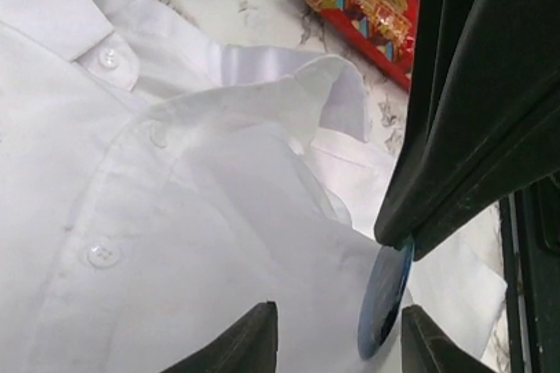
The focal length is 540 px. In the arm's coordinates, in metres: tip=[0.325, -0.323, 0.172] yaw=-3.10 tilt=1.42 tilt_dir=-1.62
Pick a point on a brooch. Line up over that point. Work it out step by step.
Brooch: at (383, 303)
Going straight down, the gripper lands at: (338, 315)
Error right in the image: about 0.012 m
Error up in the image: about 0.004 m
Image right, in the arm's axes = (cos(yaw), sin(yaw)) = (cos(-3.10), sin(-3.10)) = (-0.999, -0.042)
Image up, in the arm's axes = (-sin(yaw), cos(yaw)) = (0.042, -0.999)
Move = error right * image right + error up * image up = 0.012 * (-0.999, -0.042) + 0.004 * (0.042, -0.999) = (-0.012, -0.005) m
New position = tip + move = (0.325, -0.323) + (-0.012, -0.005) = (0.313, -0.328) m
Distance to move = sqrt((-0.012)^2 + (-0.005)^2) = 0.013 m
Lined up before moving (within 0.02 m)? 0.013 < 0.02, so yes
